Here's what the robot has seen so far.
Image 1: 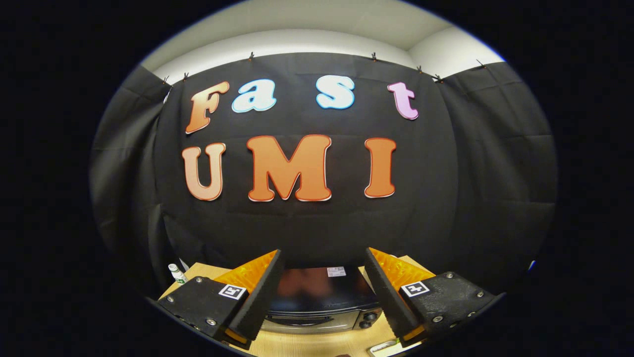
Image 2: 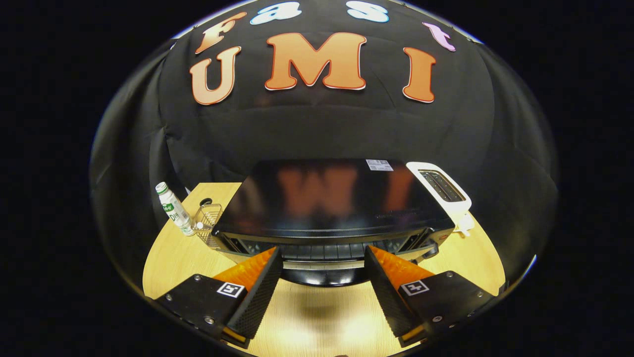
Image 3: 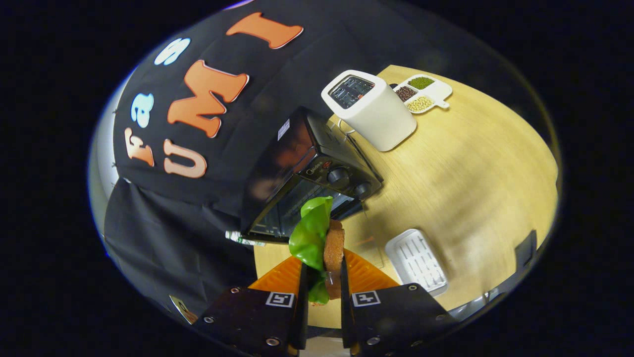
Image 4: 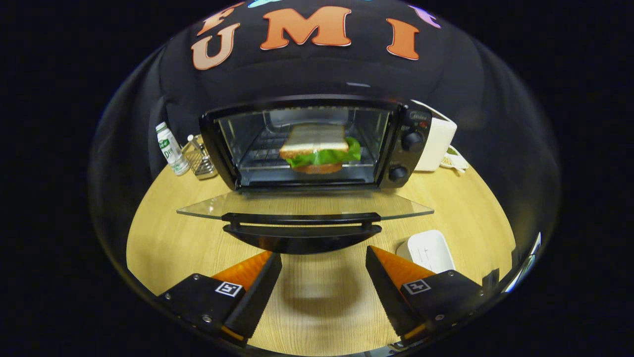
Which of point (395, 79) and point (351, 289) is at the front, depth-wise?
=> point (351, 289)
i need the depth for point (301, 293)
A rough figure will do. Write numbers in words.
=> eighteen centimetres
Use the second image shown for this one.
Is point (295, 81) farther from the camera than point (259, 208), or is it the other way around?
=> point (295, 81)
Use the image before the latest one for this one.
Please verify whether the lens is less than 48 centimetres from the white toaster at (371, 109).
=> yes
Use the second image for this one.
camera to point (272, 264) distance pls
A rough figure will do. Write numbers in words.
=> eleven centimetres
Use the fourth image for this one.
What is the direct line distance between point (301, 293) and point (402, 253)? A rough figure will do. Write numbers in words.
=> sixteen centimetres
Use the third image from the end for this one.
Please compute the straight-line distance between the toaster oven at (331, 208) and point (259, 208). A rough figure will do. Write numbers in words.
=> nine centimetres
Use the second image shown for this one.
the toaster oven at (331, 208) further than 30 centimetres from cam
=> no
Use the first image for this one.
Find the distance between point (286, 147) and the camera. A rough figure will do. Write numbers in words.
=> sixty-three centimetres
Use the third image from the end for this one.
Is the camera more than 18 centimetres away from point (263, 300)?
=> no
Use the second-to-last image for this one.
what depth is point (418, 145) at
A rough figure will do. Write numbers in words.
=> thirty centimetres
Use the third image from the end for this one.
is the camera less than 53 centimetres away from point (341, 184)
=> yes
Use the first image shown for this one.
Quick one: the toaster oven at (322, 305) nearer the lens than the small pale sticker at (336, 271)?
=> yes
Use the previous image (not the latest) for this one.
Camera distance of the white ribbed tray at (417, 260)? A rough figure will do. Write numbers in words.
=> twenty-three centimetres
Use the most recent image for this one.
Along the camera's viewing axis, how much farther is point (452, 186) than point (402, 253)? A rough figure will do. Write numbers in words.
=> eleven centimetres
